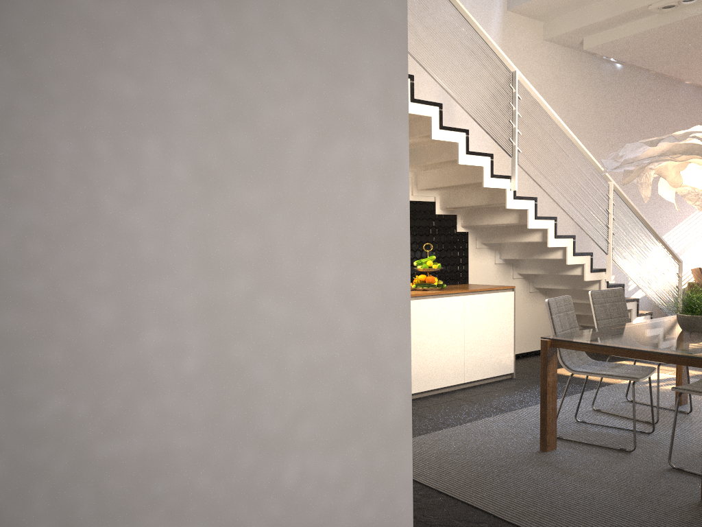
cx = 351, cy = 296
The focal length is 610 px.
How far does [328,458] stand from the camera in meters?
0.37

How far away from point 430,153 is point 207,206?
16.6 feet

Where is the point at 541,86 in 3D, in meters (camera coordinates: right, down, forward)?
(2.14, -2.36, 6.81)

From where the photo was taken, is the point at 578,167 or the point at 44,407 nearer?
the point at 44,407

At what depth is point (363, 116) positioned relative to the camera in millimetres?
373

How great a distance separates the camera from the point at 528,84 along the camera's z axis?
520 centimetres

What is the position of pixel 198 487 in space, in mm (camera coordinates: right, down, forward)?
(-81, 101, 322)

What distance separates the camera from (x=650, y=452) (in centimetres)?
369

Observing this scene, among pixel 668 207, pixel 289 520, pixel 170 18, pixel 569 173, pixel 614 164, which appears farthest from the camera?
pixel 668 207

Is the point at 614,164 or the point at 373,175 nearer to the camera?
the point at 373,175

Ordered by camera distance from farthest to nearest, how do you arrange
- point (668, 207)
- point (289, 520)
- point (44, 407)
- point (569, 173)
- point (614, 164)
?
point (668, 207)
point (569, 173)
point (614, 164)
point (289, 520)
point (44, 407)

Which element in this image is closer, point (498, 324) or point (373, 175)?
point (373, 175)

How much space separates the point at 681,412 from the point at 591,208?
218cm

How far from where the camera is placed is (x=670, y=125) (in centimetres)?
852

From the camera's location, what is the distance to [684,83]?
8683 mm

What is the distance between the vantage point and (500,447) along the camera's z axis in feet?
12.6

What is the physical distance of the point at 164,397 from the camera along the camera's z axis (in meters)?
0.31

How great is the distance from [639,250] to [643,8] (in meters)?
2.38

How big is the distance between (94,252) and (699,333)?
13.6 ft

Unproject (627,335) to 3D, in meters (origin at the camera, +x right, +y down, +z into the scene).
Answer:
(1.70, 0.23, 3.72)

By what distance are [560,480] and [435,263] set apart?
2.57m

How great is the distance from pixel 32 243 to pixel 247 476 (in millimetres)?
164

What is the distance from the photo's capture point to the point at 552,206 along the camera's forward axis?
705 centimetres
